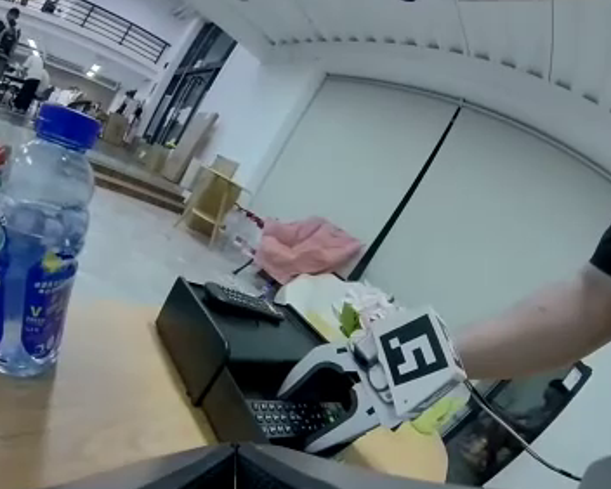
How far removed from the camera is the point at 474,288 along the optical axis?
6.525 ft

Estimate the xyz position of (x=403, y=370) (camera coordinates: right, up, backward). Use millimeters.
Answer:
(95, -109, -227)

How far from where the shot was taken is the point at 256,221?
112.62 inches

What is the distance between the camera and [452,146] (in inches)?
95.29

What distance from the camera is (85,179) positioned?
136 mm

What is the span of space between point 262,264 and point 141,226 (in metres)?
1.121

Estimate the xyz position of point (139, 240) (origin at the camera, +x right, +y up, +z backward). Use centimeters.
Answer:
(-120.7, 8.6, -172.4)

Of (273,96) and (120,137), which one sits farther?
(120,137)

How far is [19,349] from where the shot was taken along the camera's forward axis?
0.106 metres

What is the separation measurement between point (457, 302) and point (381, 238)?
85.1cm

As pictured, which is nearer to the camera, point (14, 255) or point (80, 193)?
point (14, 255)

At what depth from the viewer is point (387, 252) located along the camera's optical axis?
244.8 cm

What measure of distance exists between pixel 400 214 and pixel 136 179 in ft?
10.017

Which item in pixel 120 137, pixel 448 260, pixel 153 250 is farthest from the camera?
pixel 120 137

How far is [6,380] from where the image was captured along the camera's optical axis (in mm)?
101

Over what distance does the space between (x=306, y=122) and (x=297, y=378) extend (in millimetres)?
3512

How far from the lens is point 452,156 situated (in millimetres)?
2396
